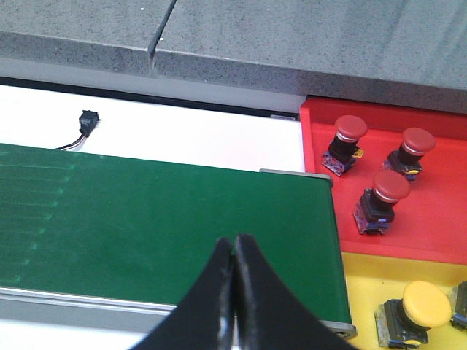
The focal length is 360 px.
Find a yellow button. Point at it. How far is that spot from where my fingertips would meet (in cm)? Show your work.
Where the fingertips would meet: pixel (240, 265), depth ≈ 11.7 cm
Yellow button: pixel (427, 306), depth ≈ 28.9 cm
Ahead = object depth − fingertip depth = 28.9 − 11.7 = 17.2 cm
Right of the fingertips ≈ 15.3 cm
Down from the fingertips ≈ 8.0 cm
Distance = √(ahead² + right² + down²) = √(17.2² + 15.3² + 8.0²) = 24.4 cm
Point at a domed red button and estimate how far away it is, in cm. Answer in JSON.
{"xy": [391, 186], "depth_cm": 37.0}
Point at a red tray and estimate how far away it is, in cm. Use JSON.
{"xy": [428, 227], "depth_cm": 43.2}
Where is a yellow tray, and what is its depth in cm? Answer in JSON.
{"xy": [376, 278], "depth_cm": 38.2}
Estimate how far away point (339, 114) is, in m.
0.530
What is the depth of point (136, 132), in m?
0.504
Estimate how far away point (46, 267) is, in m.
0.292
